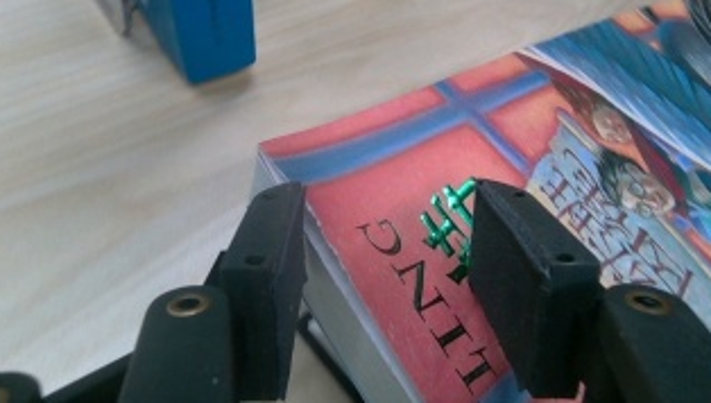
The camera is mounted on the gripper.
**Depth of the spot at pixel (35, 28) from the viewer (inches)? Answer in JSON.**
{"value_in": 7.3}

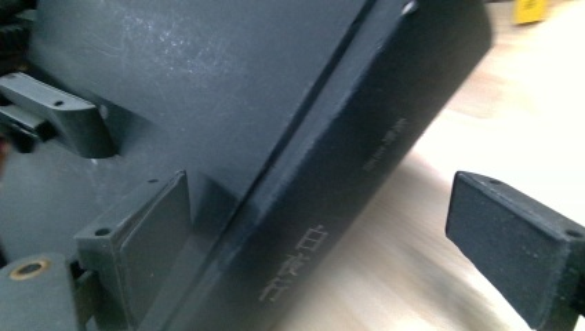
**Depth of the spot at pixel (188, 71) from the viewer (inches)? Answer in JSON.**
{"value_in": 4.0}

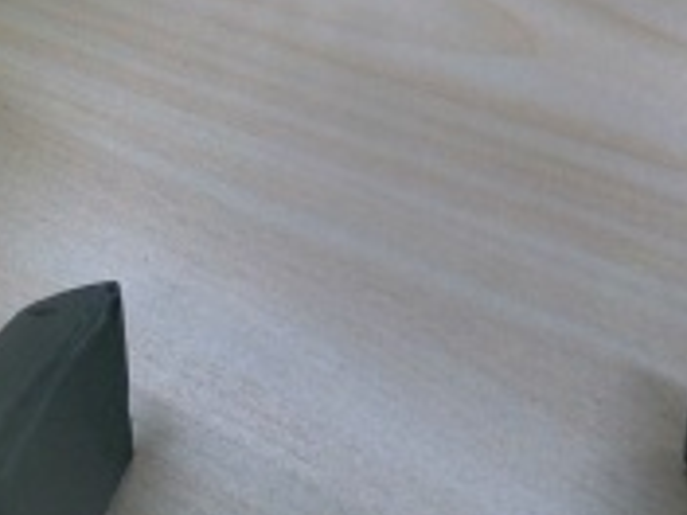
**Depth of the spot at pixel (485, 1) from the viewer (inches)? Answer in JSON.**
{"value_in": 5.8}

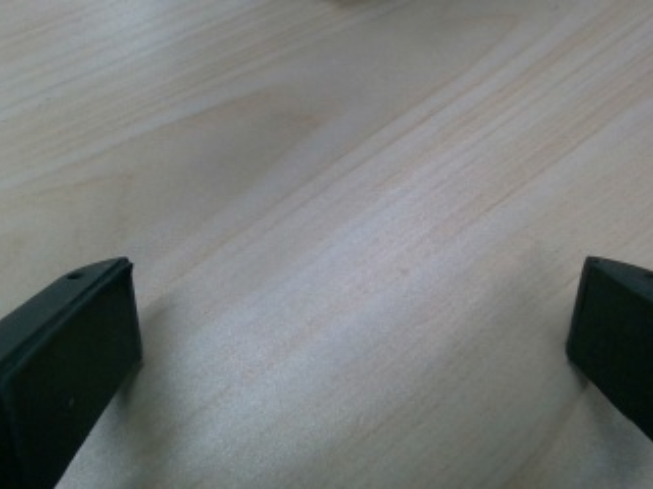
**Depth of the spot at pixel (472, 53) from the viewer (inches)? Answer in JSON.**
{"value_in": 5.6}

